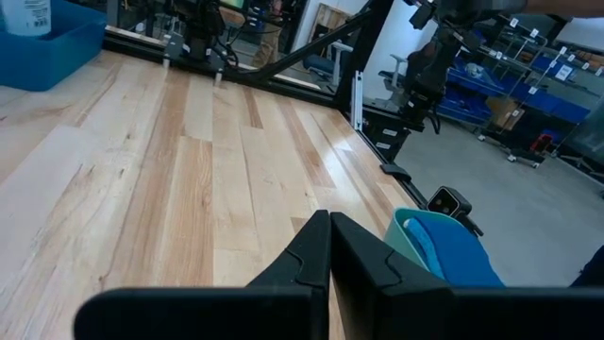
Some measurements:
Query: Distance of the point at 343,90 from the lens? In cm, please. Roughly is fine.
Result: I'd say 77 cm.
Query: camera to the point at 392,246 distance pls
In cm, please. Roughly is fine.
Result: Roughly 31 cm.
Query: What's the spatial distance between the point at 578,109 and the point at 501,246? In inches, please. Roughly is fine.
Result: Best guess: 133 in.
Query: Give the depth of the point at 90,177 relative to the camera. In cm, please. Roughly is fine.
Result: I'd estimate 30 cm.
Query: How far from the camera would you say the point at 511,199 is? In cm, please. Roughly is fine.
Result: It's about 312 cm away.
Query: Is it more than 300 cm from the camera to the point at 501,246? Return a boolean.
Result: False
